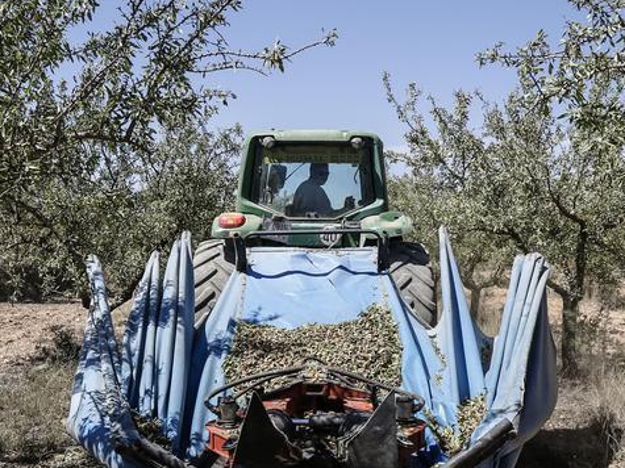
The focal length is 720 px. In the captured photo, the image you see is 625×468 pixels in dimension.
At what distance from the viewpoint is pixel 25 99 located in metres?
4.24

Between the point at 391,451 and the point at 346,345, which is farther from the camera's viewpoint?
the point at 346,345

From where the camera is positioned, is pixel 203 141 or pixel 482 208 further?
pixel 203 141

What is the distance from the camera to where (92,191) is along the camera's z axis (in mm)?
6327

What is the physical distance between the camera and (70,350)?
30.9ft

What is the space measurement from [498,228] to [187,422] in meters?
5.86

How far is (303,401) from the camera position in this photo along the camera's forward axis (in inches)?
164

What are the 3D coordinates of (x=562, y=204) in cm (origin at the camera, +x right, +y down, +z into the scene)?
(298, -35, 862)

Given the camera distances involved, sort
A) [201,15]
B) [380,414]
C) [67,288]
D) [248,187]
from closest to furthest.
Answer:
[380,414] < [201,15] < [248,187] < [67,288]

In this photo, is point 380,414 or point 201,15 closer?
point 380,414

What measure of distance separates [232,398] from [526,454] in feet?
8.41

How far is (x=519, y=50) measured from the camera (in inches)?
171

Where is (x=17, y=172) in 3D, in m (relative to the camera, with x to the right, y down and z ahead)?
(-1.58, -0.32, 3.84)

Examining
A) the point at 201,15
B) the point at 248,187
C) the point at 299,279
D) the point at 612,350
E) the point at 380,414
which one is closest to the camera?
the point at 380,414

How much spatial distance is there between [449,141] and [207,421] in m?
7.19

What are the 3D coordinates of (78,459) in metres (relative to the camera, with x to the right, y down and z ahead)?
(-1.69, 1.63, 5.13)

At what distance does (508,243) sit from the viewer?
32.8 ft

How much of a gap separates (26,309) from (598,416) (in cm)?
1246

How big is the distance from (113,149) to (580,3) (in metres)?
2.91

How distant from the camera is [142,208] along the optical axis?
392 inches

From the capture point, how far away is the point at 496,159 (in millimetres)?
9462

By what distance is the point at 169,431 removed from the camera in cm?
408

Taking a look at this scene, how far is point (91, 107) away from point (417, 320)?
106 inches
